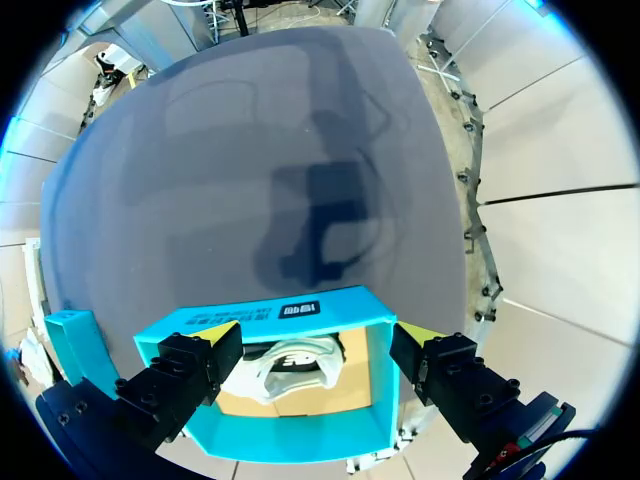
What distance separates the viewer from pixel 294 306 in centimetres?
30.2

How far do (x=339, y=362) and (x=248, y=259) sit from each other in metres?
0.220

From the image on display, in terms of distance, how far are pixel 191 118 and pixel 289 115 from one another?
215 millimetres

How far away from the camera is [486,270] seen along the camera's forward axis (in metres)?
1.169

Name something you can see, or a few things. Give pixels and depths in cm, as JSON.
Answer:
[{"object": "shoe", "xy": [294, 365], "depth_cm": 30.4}]

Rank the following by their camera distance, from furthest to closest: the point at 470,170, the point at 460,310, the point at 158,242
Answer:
the point at 470,170
the point at 460,310
the point at 158,242

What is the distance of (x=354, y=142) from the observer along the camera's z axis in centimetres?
34.6

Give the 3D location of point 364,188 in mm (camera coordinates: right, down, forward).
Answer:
(79, -97, 350)

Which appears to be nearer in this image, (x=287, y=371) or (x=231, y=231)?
(x=287, y=371)

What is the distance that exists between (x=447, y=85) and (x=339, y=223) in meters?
1.769

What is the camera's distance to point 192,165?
13.12 inches

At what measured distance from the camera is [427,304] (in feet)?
1.200

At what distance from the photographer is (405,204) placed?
13.97 inches

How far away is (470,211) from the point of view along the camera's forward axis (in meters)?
1.141

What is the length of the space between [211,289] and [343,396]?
0.345 m

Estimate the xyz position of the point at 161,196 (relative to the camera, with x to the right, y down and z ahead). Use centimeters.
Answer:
(-31.6, -9.7, 33.2)

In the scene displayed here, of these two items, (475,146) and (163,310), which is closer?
(163,310)

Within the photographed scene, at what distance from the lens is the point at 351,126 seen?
0.344 meters
